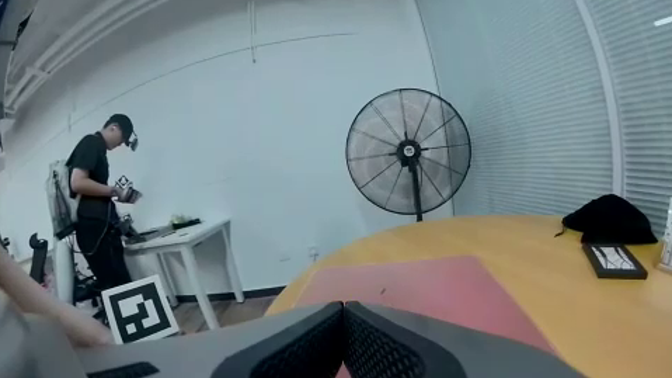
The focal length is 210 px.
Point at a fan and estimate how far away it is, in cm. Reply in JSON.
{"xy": [410, 141], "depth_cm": 122.2}
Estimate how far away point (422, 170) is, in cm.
126.1
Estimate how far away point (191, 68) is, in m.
1.382
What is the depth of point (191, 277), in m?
1.047
